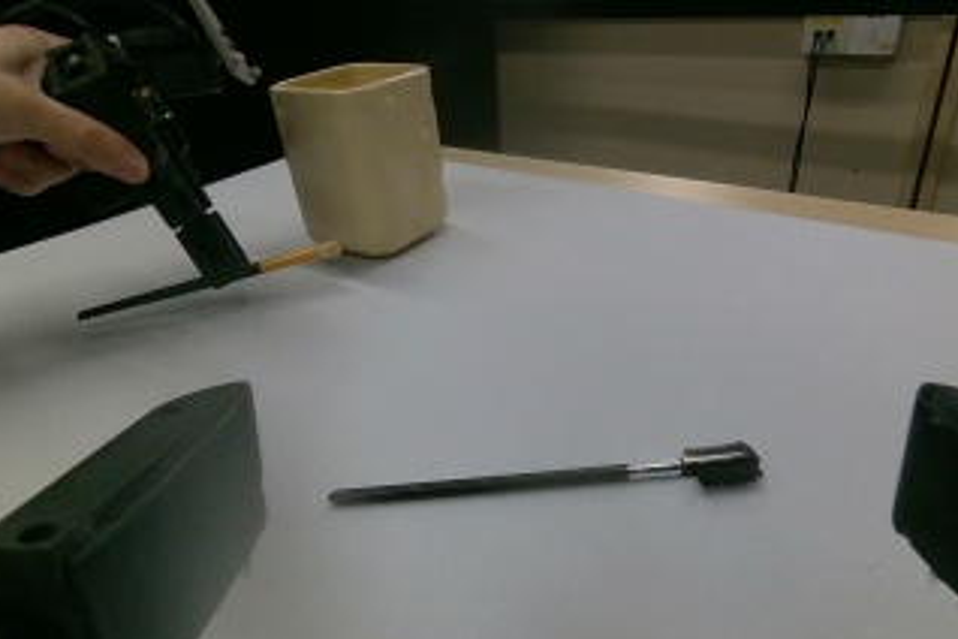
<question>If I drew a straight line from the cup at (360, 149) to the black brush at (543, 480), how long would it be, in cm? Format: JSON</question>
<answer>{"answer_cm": 25.2}</answer>
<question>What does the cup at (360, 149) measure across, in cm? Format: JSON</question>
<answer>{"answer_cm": 9.6}</answer>
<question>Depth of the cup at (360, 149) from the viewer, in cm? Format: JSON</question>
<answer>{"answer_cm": 39.8}</answer>
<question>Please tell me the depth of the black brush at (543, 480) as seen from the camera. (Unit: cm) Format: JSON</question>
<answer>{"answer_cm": 24.9}</answer>
